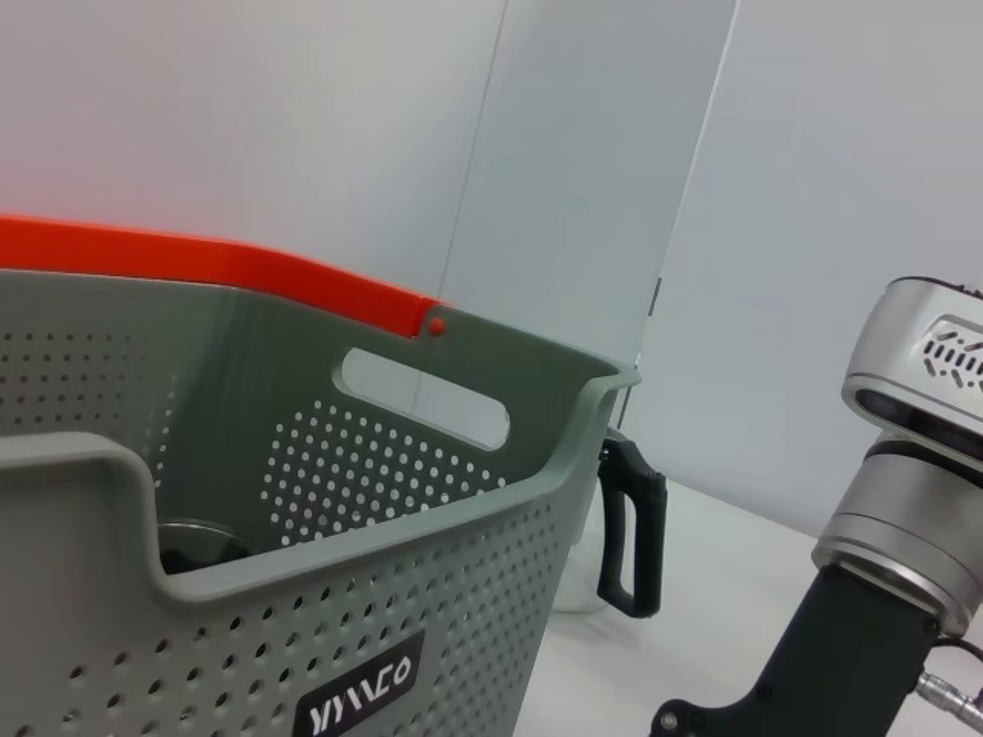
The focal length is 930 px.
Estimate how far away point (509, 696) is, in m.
0.396
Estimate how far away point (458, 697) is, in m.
0.343
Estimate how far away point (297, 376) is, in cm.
51.6
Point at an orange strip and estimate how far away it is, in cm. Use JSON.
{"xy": [36, 244], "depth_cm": 42.2}
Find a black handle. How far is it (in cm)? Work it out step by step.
Pixel: (625, 475)
Edge pixels: (632, 442), (632, 618)
Size in the image = 618 - 442 = 176 px
Actual size ≈ 11.0 cm
Distance from the camera = focal length × actual size / size in the image = 930 × 11.0 / 176 = 58.1 cm
